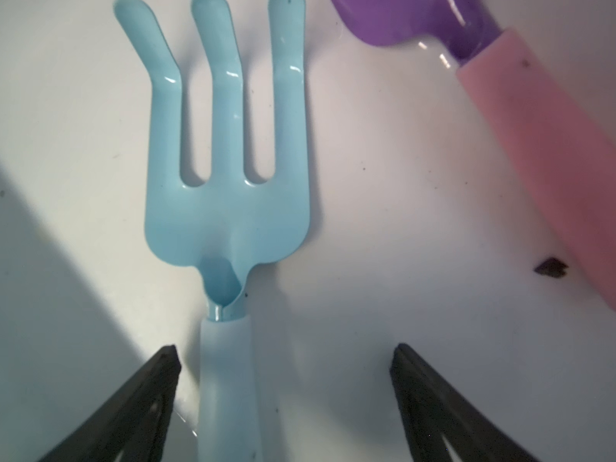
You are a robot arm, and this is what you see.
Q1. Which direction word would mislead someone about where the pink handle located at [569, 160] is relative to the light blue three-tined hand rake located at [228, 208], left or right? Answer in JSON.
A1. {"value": "left"}

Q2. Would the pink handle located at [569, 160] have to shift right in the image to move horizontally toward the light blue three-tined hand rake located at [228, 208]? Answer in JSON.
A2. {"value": "no"}

